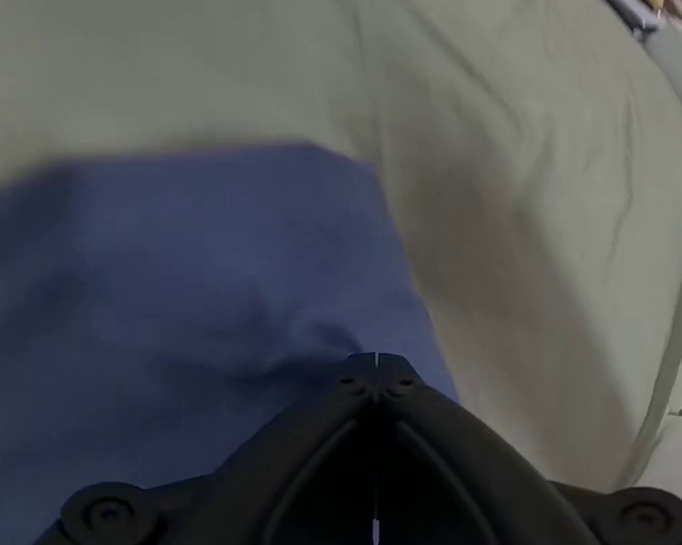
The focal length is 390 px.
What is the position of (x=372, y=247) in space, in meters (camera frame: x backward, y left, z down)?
(-0.179, -0.014, -0.012)

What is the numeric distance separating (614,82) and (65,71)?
0.452m

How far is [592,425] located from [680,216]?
0.238 metres

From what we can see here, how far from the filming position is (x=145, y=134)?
0.150 metres

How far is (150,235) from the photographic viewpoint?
0.491 ft

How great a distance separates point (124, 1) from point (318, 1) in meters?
0.118

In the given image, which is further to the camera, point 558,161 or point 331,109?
point 558,161

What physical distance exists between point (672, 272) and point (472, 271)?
0.701 feet

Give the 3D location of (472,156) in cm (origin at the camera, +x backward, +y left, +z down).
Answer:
(-20.3, -7.4, -6.3)

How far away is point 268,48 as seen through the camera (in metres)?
0.179

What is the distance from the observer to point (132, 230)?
14.7 centimetres

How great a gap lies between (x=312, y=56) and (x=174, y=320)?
14.8cm

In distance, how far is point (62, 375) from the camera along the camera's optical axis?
129 mm

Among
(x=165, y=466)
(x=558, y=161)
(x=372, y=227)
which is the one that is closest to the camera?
(x=165, y=466)

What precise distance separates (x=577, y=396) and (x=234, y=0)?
30.2 cm

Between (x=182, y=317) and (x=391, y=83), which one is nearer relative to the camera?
(x=182, y=317)

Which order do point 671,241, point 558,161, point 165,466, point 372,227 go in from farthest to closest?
point 671,241 > point 558,161 > point 372,227 > point 165,466

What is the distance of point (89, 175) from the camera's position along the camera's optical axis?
0.463ft

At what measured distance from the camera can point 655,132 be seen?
0.302 metres

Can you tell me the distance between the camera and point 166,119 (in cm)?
15.5

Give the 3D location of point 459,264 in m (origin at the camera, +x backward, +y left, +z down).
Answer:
(-0.187, -0.058, -0.003)

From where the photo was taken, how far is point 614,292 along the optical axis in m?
0.218

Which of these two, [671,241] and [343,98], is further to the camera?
[671,241]
